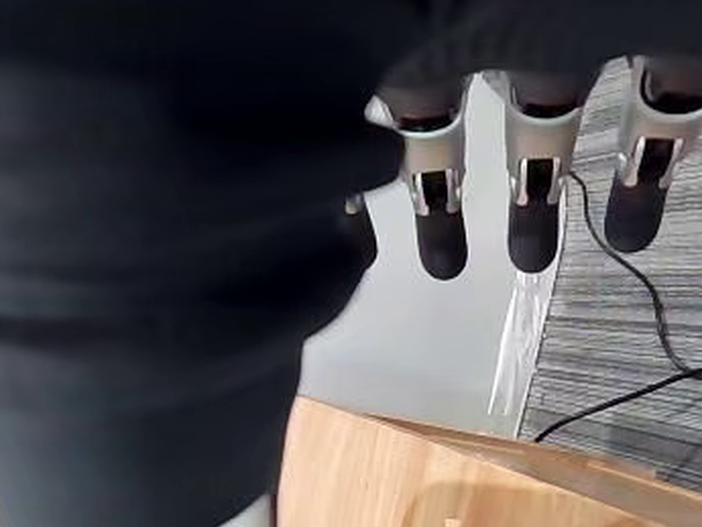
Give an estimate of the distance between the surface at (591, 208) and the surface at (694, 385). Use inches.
12.0 in

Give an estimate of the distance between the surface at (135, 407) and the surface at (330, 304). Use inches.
0.8 in

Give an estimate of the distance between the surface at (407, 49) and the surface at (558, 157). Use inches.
4.3 in

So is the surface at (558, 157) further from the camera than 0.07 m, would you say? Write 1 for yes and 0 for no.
1

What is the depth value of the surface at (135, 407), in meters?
0.057 m

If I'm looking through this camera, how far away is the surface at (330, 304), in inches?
2.6 in

